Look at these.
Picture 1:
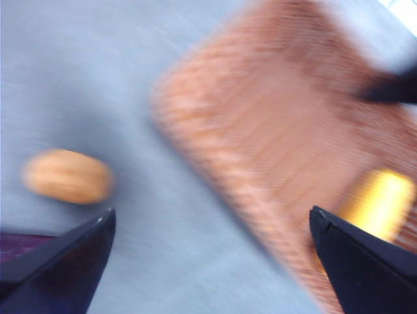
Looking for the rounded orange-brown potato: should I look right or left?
left
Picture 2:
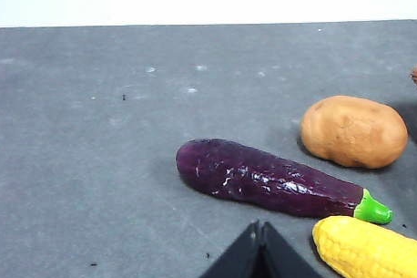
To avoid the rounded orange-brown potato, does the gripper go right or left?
left
